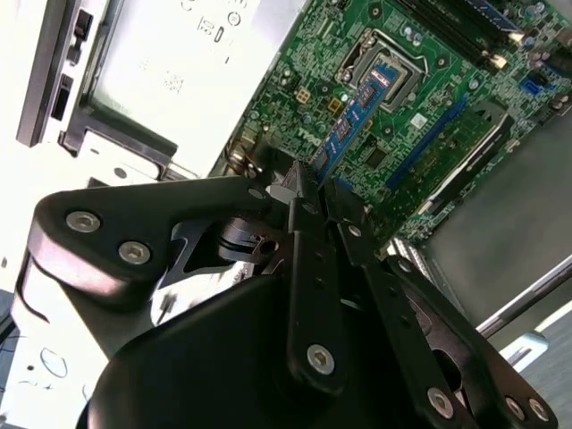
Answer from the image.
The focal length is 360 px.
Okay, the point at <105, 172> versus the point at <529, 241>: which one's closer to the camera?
the point at <105, 172>

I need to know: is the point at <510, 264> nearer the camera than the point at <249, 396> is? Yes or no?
no

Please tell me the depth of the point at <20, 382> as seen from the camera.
169.6 cm

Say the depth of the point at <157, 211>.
8.9 cm

